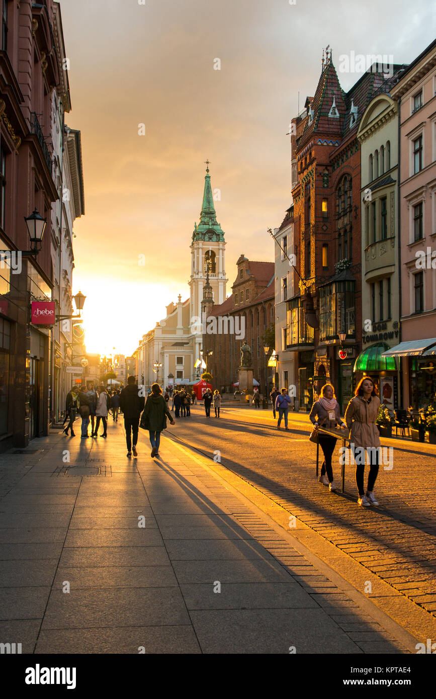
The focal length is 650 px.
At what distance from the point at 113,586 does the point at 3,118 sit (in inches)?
507

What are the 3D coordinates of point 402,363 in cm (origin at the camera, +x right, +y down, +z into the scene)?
(828, 62, 2912)

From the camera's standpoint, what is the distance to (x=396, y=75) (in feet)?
123

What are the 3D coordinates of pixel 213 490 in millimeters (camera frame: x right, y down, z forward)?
(-74, 2310, 10602)

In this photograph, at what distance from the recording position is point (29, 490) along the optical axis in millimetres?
9992

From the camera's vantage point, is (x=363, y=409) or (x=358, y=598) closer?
(x=358, y=598)

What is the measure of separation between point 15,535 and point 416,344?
882 inches

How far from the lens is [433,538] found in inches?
286

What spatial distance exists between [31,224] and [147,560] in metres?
10.9

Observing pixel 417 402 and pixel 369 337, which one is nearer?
pixel 417 402

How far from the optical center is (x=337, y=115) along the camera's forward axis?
40.9m

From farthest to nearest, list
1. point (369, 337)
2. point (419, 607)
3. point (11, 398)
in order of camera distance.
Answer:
point (369, 337)
point (11, 398)
point (419, 607)

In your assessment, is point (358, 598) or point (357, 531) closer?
point (358, 598)

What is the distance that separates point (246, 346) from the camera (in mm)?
59812

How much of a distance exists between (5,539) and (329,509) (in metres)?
4.52

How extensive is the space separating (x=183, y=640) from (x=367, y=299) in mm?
31324

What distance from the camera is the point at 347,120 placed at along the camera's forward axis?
4059 cm

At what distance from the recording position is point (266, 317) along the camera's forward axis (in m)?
74.6

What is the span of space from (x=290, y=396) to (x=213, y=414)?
702 cm

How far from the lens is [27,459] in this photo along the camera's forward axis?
14305 millimetres

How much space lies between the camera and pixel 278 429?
26453 millimetres

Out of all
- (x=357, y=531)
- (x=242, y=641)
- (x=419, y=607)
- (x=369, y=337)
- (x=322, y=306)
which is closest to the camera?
(x=242, y=641)
